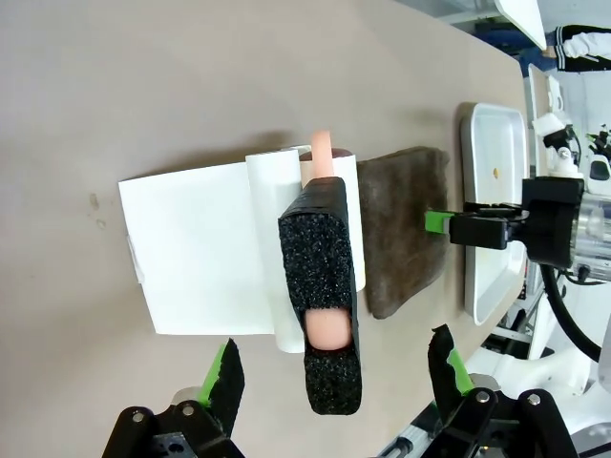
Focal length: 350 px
(1) Give the range difference of the white stand at 200,248 relative to the pink-handled roller at 325,314. No need to be exact. Spell it out.
Solution: Eight centimetres
(2) What's nearer the camera in this picture, the spot at pixel 124,70 or the spot at pixel 596,250?
Solution: The spot at pixel 124,70
(3) The spot at pixel 426,267 or the spot at pixel 593,318: which one is farther away from the camera?
Solution: The spot at pixel 593,318
(4) camera to the spot at pixel 138,87 distance pls
No need to be exact. Spell it out.
Solution: Nineteen centimetres
(5) What is the direct line distance between the pink-handled roller at 325,314 and the spot at pixel 138,87? No need to be exact. Spell it out.
Solution: Eighteen centimetres
(6) Depth of the spot at pixel 95,415 from the viewer? No need to be exact. Spell it out.
Solution: Nineteen centimetres
(7) Looking at this photo, what's the depth of the spot at pixel 341,337? No need to be exact. Spell it out.
Solution: Eleven centimetres
(8) The spot at pixel 596,250 to the white stand at 200,248, how far? No need to be exact. Spell it out.
Solution: Thirty-two centimetres
